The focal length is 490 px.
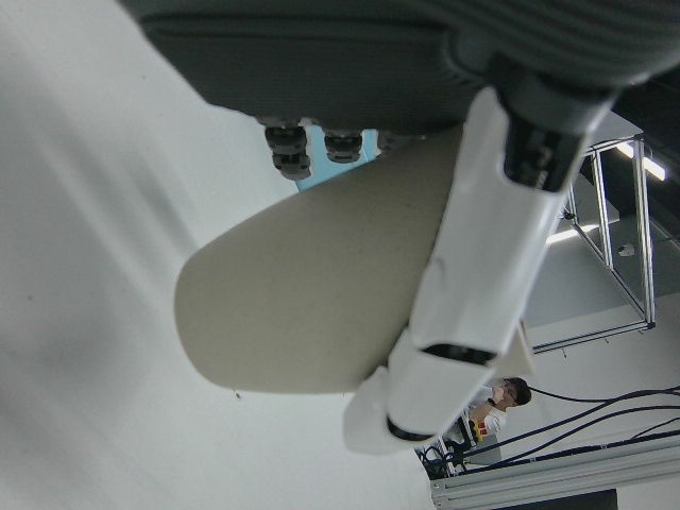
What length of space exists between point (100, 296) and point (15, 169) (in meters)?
0.06

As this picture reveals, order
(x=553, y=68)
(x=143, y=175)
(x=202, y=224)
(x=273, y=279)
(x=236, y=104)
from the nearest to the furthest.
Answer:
(x=553, y=68) < (x=236, y=104) < (x=273, y=279) < (x=143, y=175) < (x=202, y=224)

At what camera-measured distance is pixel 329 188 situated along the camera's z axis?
14.1 cm

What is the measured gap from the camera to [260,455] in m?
0.32

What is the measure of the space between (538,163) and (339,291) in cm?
6.0

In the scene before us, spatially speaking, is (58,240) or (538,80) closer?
(538,80)

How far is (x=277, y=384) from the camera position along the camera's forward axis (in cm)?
14.6

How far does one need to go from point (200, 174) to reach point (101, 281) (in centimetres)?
14.3

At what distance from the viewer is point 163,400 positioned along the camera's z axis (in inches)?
9.48

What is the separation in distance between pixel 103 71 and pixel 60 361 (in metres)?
0.17

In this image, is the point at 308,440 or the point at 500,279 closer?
the point at 500,279

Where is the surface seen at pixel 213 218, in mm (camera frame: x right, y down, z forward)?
(-91, -24, 347)

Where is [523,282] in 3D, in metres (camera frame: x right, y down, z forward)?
(0.037, 0.006, 0.101)

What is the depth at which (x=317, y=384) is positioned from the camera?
0.14m

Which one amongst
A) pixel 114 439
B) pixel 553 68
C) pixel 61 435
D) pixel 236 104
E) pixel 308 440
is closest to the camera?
pixel 553 68

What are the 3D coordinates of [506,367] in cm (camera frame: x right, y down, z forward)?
(4.6, 3.2, 13.9)

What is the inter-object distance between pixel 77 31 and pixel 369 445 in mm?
256

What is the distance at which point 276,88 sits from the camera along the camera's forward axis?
0.10 meters

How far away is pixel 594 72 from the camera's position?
0.08 metres

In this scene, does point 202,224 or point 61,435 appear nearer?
point 61,435

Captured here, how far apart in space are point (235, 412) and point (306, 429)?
11.5 cm

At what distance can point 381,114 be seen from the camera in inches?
4.49

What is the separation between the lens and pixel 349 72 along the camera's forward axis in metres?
0.10
